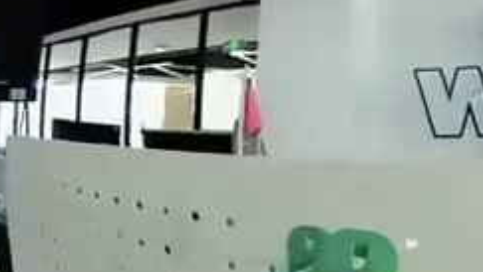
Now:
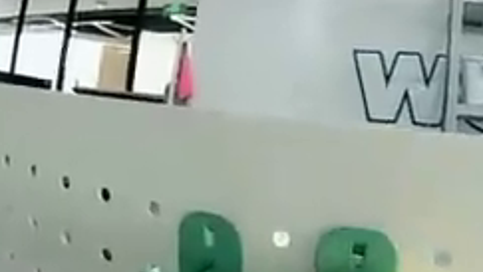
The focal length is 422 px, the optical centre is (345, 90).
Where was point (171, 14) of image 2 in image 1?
[232, 51]
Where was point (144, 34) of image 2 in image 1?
[206, 73]
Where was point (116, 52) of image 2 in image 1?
[180, 92]
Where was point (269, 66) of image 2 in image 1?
[333, 94]
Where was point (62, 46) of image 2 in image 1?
[126, 91]
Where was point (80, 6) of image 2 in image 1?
[140, 51]
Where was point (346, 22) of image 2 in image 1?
[404, 44]
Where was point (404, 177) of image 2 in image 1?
[435, 192]
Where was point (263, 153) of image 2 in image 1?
[343, 184]
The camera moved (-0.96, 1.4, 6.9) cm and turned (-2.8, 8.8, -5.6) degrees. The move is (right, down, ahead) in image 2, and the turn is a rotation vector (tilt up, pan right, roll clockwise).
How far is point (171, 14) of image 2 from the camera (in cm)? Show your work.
In image 1: (232, 51)
Lens distortion: too large to triangulate
Depth ≈ 347.9 cm
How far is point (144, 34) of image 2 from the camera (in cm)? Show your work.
In image 1: (206, 73)
Lens distortion: too large to triangulate
Depth ≈ 360.1 cm
